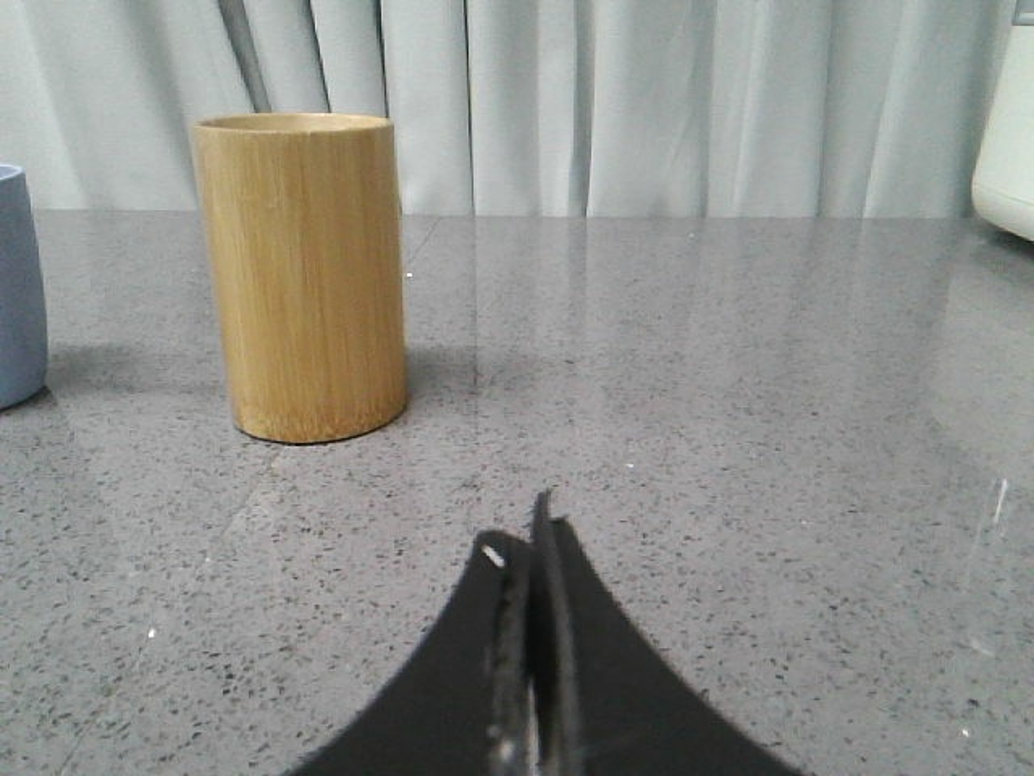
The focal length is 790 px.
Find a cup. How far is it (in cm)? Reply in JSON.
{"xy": [29, 327], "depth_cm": 37.7}
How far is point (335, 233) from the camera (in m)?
0.315
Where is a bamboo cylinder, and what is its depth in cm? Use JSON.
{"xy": [299, 189], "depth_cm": 30.4}
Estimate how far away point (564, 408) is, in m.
0.377
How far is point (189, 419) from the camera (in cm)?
36.8
